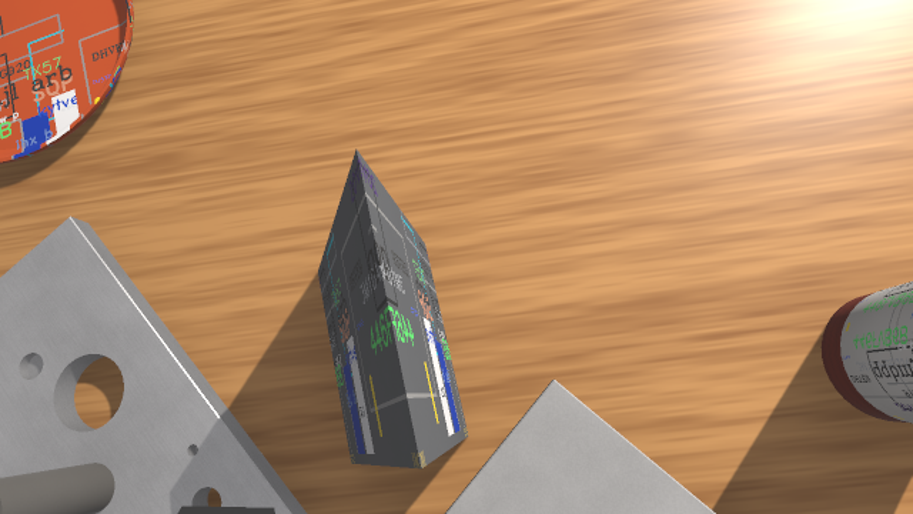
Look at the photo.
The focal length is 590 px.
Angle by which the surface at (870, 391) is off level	90°
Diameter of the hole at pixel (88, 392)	3cm
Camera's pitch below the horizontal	75°
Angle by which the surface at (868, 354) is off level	90°
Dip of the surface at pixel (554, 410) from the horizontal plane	0°
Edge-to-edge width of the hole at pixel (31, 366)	1cm
